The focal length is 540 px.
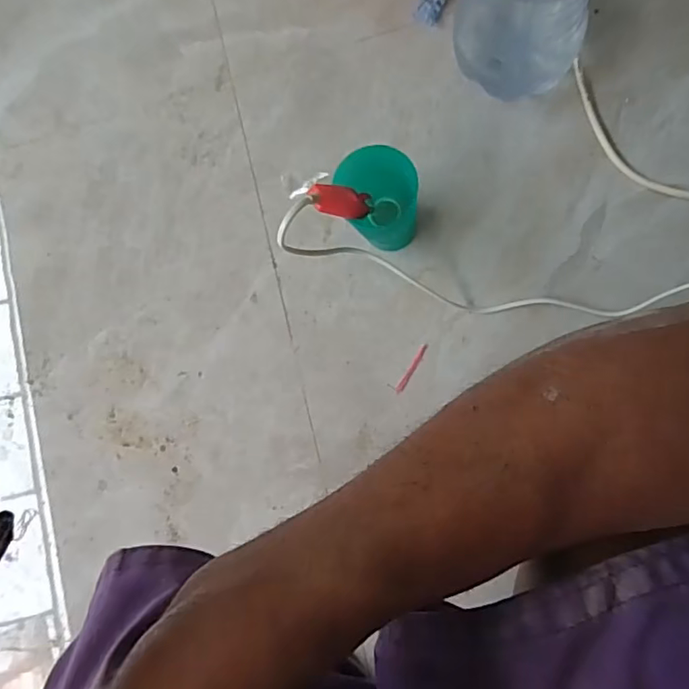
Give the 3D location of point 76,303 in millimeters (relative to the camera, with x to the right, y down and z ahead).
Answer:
(-299, -48, 649)

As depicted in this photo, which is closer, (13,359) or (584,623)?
(584,623)

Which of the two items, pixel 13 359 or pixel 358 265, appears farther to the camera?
pixel 13 359

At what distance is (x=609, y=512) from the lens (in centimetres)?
16.1

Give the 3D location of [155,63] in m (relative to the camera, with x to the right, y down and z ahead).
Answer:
(-0.219, -0.334, 0.662)

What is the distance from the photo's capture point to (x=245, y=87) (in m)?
0.639

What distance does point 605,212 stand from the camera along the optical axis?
21.22 inches

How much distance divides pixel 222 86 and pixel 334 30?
14.5cm

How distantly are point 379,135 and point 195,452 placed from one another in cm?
40.5

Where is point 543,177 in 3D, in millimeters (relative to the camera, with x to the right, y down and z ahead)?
(216, -181, 557)

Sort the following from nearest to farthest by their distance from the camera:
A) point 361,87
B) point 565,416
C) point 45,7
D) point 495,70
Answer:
point 565,416
point 495,70
point 361,87
point 45,7

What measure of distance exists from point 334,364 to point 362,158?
217 millimetres

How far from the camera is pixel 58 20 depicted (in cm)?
69.9

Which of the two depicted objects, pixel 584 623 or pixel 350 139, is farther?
pixel 350 139

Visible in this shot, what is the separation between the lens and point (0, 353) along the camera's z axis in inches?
26.26

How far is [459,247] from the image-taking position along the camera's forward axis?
0.570 metres

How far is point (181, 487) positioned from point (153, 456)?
0.155 ft

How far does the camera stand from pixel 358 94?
60.7cm

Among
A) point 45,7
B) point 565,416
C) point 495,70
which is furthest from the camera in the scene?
point 45,7

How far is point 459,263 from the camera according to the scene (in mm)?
568

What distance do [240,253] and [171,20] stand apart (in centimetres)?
30.2

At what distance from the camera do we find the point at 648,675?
0.508 ft

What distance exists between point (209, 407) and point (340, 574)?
0.487 meters
